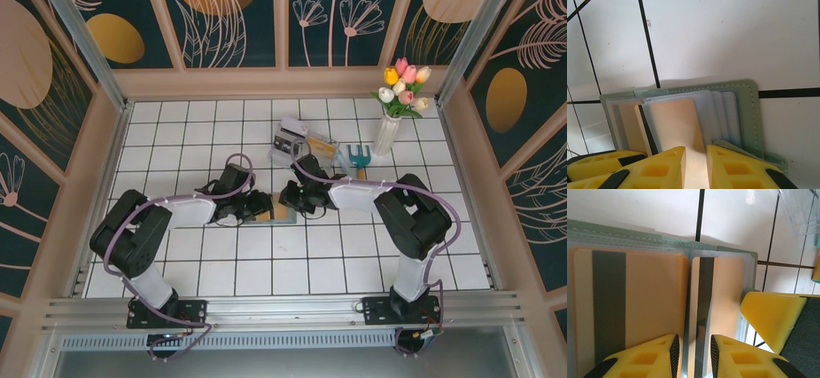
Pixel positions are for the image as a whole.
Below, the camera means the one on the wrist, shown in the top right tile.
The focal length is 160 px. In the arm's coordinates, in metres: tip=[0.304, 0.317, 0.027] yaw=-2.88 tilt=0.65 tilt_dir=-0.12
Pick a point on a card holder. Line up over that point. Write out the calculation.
Card holder: pixel (749, 118)
Spot straight below the gripper: (701, 149)
Gap right in the picture ≈ 0.026 m
Gap up in the picture ≈ 0.023 m
Picture right, in the arm's axes = (cos(yaw), sin(yaw)) = (cos(-2.88), sin(-2.88)) = (-0.966, -0.259)
Picture up, in the arm's axes = (-sin(yaw), cos(yaw)) = (0.259, -0.966)
Move = gap right * picture right + gap up * picture up = 0.026 * (-0.966, -0.259) + 0.023 * (0.259, -0.966) = (-0.019, -0.029) m
Goal = tip + move = (0.304, 0.317) + (-0.019, -0.029) = (0.285, 0.288) m
Distance to move = sqrt((-0.019)^2 + (-0.029)^2) = 0.035 m
Lined up before moving (within 0.02 m)? 0.035 >= 0.02, so no
